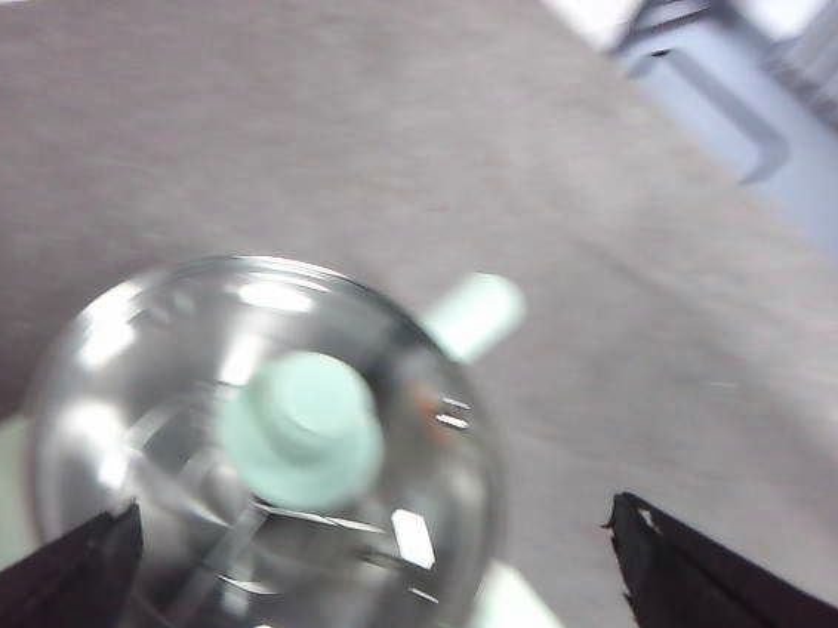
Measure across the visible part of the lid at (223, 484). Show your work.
Physical span: about 14.9 cm
Edges: (33, 484), (496, 484)
Span in pixels = 496 - 33 = 463 px
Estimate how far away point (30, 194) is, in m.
0.405
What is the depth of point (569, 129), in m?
0.632
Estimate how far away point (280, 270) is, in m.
0.254
